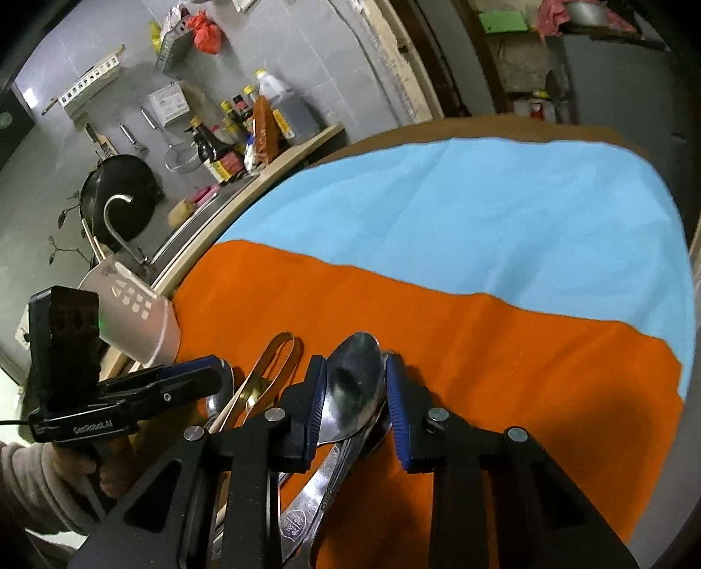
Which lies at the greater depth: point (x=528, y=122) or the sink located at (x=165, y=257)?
The sink located at (x=165, y=257).
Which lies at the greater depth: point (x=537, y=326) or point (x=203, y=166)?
Point (x=203, y=166).
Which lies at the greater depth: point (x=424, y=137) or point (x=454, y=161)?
Point (x=424, y=137).
